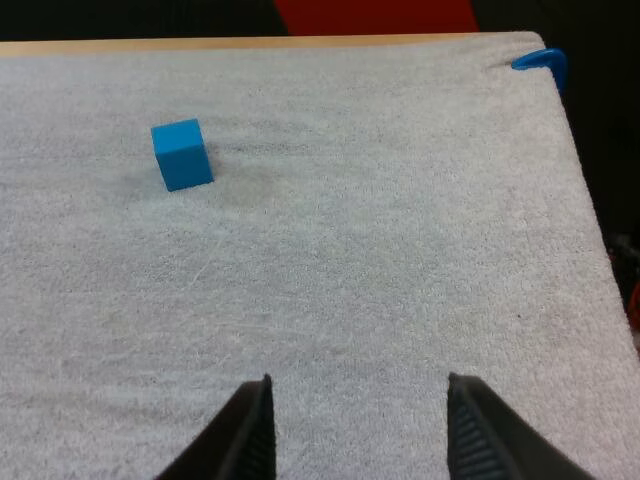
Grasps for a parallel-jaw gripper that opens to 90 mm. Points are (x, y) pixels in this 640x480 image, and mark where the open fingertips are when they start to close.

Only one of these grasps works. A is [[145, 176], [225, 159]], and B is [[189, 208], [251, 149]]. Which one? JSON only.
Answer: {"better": "A", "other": "slips"}

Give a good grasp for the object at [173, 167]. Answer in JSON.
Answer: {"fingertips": [[149, 173], [220, 157]]}

